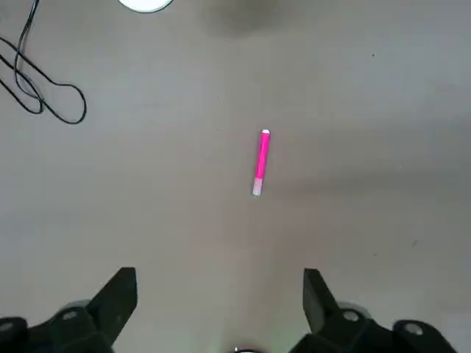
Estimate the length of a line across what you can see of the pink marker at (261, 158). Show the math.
True size: about 13.2 cm
Opposite edges: (257, 196), (266, 129)
Apparent size = sqrt((266 - 257)^2 + (196 - 129)^2) = 68 px
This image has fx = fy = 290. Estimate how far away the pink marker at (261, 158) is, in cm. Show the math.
Distance from the camera = focal length * true size / apparent size = 290 * 13.2 / 68 = 56.3 cm
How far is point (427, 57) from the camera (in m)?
0.52
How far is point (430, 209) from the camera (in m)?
0.58
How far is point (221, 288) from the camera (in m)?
0.64
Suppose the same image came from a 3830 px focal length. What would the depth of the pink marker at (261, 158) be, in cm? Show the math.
Distance from the camera = focal length * true size / apparent size = 3830 * 13.2 / 68 = 743.5 cm
